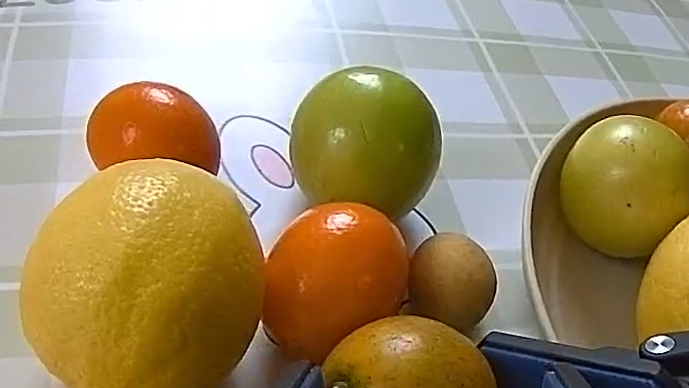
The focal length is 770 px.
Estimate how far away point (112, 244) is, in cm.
14.7
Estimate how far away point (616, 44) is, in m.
0.366
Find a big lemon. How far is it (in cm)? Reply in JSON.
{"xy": [143, 286], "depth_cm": 14.5}
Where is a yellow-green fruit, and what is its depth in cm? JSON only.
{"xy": [630, 184], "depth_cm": 22.8}
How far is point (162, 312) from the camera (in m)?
0.146
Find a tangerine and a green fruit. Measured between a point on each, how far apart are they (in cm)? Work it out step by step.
Tangerine: pixel (153, 124), depth ≈ 20.4 cm
Green fruit: pixel (365, 143), depth ≈ 21.3 cm
Offset across the image ≈ 5.9 cm
Depth offset = 21.3 - 20.4 = 0.9 cm
Straight-line distance = sqrt(offset across the image^2 + depth offset^2) = sqrt(5.9^2 + 0.9^2) = 6.0 cm
